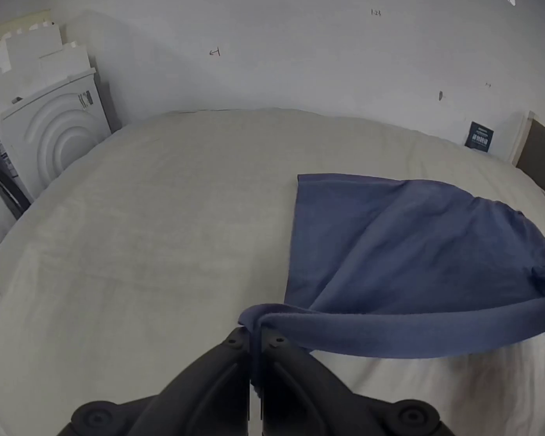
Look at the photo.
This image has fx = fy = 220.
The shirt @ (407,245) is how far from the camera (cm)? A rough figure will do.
27 cm
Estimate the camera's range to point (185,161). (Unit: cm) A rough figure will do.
49 cm
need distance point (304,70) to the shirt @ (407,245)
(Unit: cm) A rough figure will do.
81 cm
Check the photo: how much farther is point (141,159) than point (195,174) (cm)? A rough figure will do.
7 cm
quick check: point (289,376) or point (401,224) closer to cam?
point (289,376)
